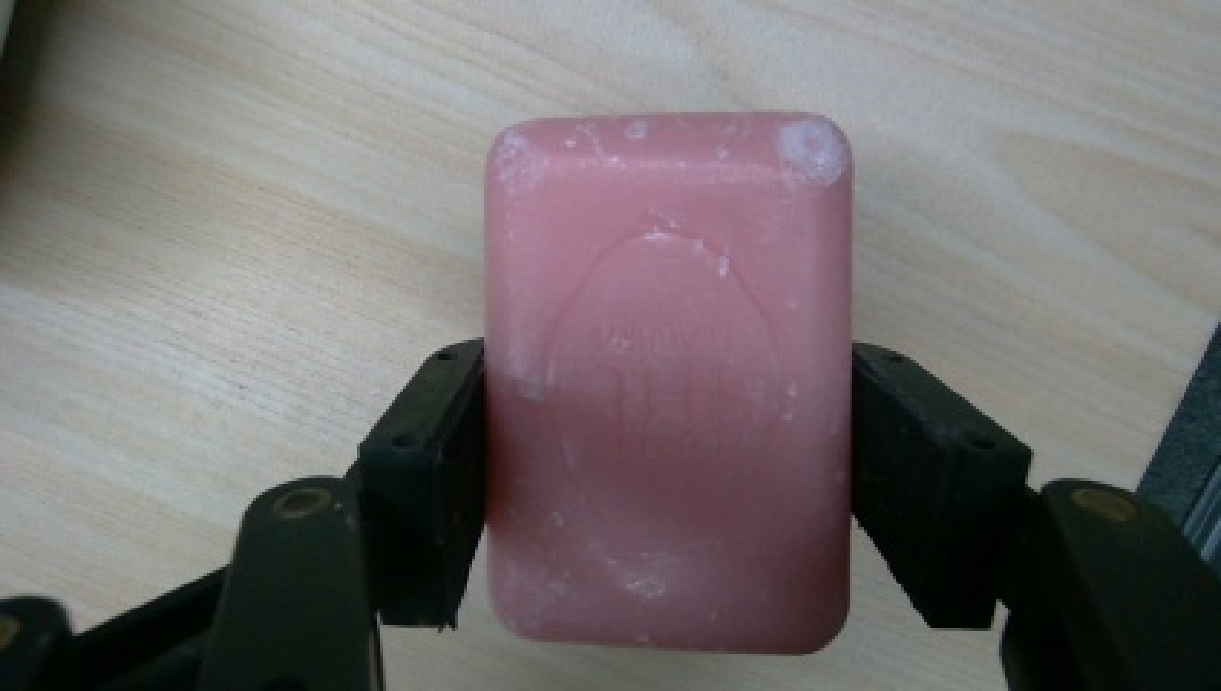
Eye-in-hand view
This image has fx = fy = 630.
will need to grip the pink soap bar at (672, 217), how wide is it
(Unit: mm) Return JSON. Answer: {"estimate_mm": 48}
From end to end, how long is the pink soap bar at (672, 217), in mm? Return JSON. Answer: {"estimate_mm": 71}
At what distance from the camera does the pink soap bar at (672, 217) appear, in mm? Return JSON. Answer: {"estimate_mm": 80}
